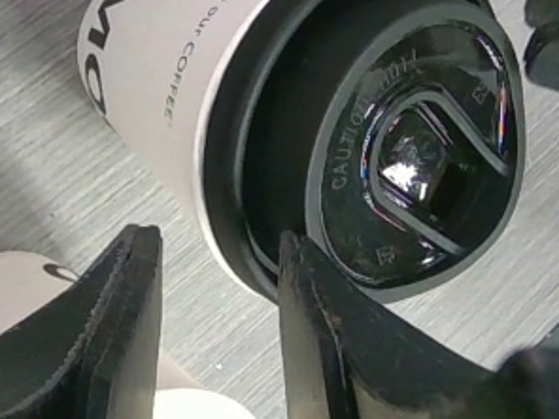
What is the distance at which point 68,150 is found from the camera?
0.254 m

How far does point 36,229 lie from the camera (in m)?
0.258

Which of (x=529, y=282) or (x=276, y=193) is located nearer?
(x=276, y=193)

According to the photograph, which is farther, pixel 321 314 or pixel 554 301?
pixel 554 301

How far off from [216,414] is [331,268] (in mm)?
82

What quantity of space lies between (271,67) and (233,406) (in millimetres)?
89

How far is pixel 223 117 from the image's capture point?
14.7 cm

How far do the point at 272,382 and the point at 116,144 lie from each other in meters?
0.151

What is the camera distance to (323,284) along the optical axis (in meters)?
0.111

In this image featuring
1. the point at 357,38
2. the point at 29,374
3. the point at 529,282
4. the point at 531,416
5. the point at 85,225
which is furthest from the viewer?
the point at 529,282

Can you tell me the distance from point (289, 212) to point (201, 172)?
2.0 centimetres

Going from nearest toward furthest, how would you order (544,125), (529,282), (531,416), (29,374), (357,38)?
1. (531,416)
2. (29,374)
3. (357,38)
4. (544,125)
5. (529,282)

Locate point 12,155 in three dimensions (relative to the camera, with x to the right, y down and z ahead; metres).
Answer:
(-0.090, -0.018, 0.243)

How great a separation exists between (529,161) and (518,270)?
70 mm

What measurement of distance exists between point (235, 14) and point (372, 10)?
2.9 cm

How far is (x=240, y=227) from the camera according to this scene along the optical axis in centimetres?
15.2

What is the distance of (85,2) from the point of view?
23.7 cm

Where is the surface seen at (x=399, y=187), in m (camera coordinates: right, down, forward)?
(0.027, -0.005, 0.168)

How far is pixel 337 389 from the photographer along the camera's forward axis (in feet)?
0.254

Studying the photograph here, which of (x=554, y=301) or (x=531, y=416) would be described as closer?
(x=531, y=416)

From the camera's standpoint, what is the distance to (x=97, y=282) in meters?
0.110

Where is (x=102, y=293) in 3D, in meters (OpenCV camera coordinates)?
(-0.025, 0.012, 0.105)

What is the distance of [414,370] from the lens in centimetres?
8.0
